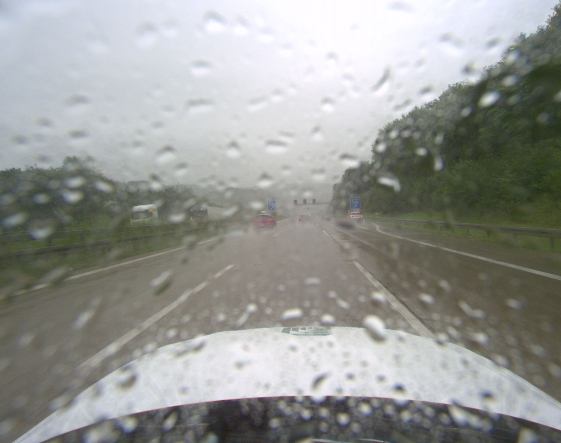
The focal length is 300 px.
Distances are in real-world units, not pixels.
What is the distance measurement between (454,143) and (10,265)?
41832 mm

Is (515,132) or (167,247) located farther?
(515,132)

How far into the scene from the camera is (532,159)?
20118 mm

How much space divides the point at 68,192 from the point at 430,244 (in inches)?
1669

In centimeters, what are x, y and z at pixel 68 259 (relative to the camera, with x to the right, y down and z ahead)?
(-632, 112, 964)

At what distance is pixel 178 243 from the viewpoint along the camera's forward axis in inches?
660

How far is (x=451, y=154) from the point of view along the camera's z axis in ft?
125

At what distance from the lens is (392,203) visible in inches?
1792

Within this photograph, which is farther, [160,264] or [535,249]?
[535,249]

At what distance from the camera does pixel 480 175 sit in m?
23.6

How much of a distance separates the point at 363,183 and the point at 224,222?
5307cm

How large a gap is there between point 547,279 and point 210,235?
19413 millimetres

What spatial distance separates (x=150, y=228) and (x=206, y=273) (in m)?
8.62

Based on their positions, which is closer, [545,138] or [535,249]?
[535,249]

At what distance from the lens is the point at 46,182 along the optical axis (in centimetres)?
3744

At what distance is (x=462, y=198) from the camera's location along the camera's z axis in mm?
25211

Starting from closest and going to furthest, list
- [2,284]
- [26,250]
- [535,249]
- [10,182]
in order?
[2,284]
[26,250]
[535,249]
[10,182]

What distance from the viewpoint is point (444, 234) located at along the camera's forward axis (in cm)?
1851

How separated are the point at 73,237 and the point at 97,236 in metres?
1.31

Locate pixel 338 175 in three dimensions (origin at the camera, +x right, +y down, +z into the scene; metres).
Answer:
(15.10, -11.62, 75.96)

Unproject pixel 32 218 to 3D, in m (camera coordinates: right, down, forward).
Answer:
(-28.03, -0.43, 36.69)

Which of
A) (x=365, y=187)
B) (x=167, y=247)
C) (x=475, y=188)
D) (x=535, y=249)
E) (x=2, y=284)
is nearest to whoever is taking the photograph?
(x=2, y=284)

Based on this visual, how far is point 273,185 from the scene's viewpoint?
77.6 metres
